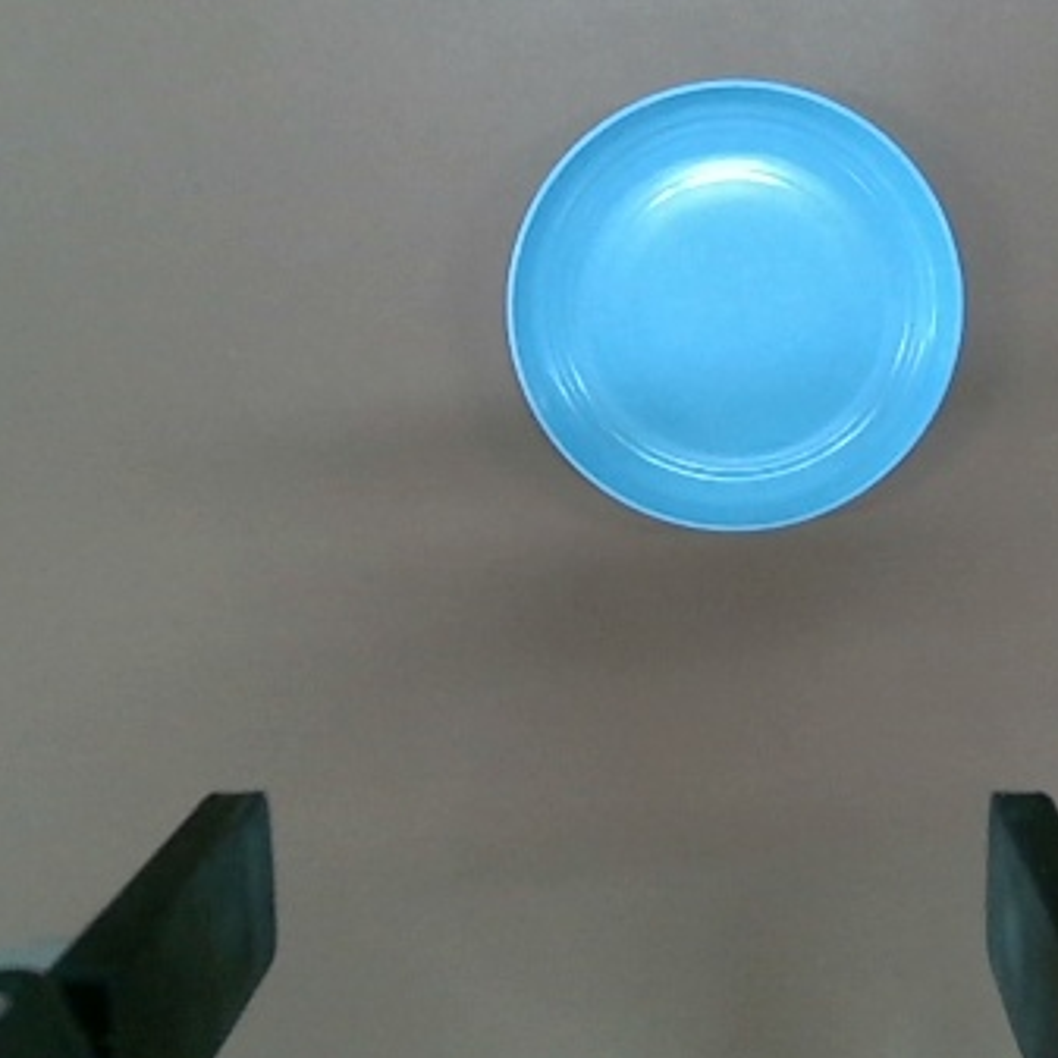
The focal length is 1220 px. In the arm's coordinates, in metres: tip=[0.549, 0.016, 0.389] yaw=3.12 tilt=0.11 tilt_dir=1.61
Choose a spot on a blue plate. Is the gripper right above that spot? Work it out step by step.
Blue plate: pixel (739, 296)
Where the gripper would land: (680, 322)
Offset right in the image ≈ 0.027 m
Offset up in the image ≈ 0.012 m
Image right, in the arm's axes = (cos(yaw), sin(yaw)) = (cos(3.12), sin(3.12)) = (-1.000, 0.022)
Image up, in the arm's axes = (-sin(yaw), cos(yaw)) = (-0.022, -1.000)
Move = offset right × image right + offset up × image up = 0.027 × (-1.000, 0.022) + 0.012 × (-0.022, -1.000) = (-0.027, -0.011) m
New position = tip + move = (0.549, 0.016) + (-0.027, -0.011) = (0.522, 0.005) m
Distance to move = √((-0.027)² + (-0.011)²) = 0.029 m
Lined up (within 0.02 m)? 0.029 ≥ 0.02, so no
